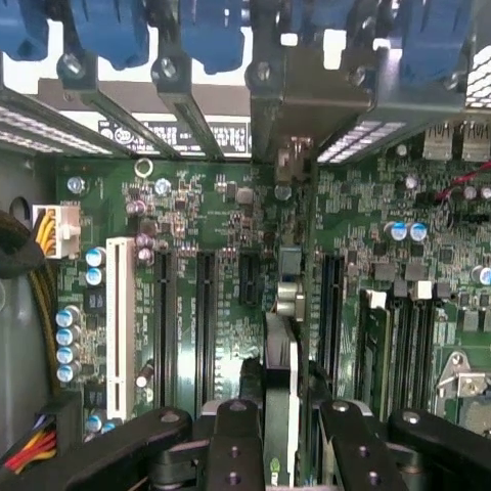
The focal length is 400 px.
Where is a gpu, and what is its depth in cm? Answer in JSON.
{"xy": [280, 410], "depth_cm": 12.8}
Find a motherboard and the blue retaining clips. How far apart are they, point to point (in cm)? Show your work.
Motherboard: pixel (203, 205), depth ≈ 19.7 cm
Blue retaining clips: pixel (213, 31), depth ≈ 7.4 cm
Gap in the image plane ≈ 2.7 cm
Depth gap = 19.7 - 7.4 = 12.3 cm
Straight-line distance = sqrt(gap in the image plane^2 + depth gap^2) = sqrt(2.7^2 + 12.3^2) = 12.6 cm
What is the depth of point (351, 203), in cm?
19.8
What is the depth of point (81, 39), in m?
0.075
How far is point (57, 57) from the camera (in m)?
0.084
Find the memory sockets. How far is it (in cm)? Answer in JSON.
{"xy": [401, 349], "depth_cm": 20.4}
